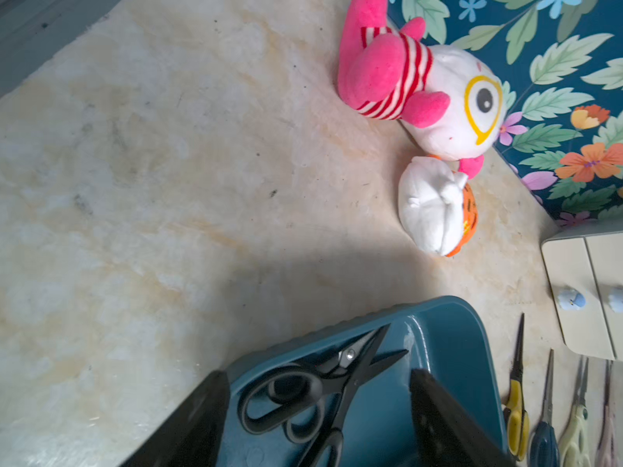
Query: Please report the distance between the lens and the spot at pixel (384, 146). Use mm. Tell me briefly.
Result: The spot at pixel (384, 146) sits about 289 mm away.
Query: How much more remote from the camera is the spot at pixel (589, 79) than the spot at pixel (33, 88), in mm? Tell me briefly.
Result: Around 125 mm, I think.
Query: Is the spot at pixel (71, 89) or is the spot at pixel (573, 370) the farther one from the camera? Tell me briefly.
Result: Probably the spot at pixel (573, 370).
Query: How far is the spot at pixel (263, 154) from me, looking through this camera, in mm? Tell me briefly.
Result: Estimated at 230 mm.
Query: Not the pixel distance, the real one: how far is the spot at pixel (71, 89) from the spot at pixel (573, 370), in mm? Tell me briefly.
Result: ~698 mm
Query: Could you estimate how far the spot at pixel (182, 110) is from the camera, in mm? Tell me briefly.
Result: The spot at pixel (182, 110) sits about 209 mm away.
